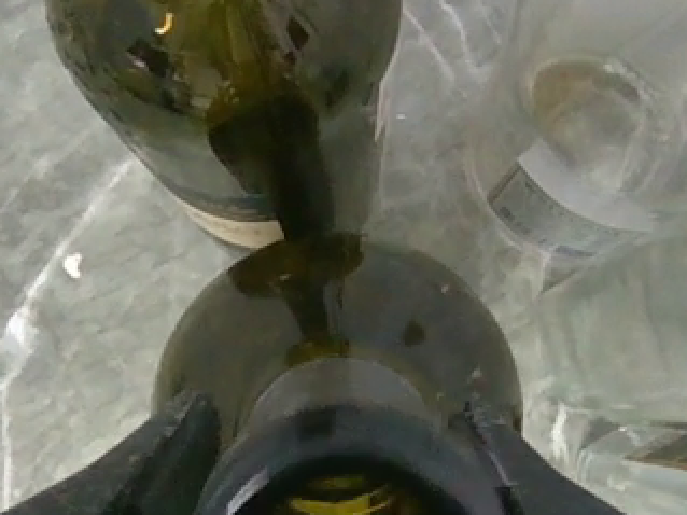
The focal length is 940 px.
In this photo, of the surface at x=244, y=283 and the surface at x=563, y=263, the more distant one is the surface at x=563, y=263.
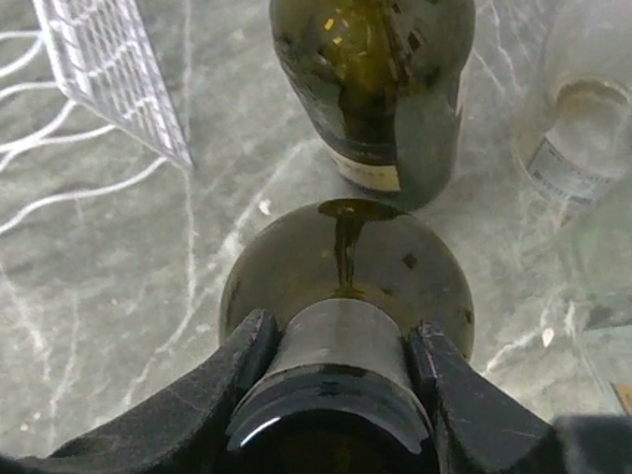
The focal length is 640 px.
In this photo, of the surface at x=595, y=69 and the surface at x=335, y=240, the more distant one is the surface at x=595, y=69.
